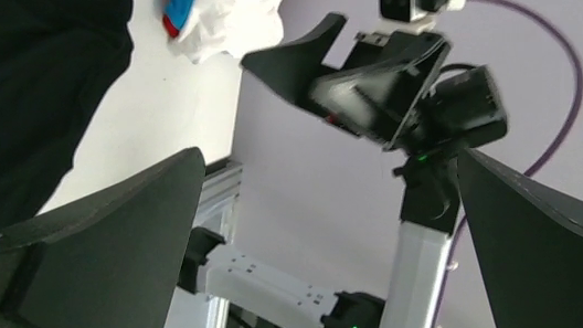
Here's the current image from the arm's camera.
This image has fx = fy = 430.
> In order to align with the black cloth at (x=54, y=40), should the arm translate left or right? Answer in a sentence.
To bring the tool in line with the black cloth, nudge it left.
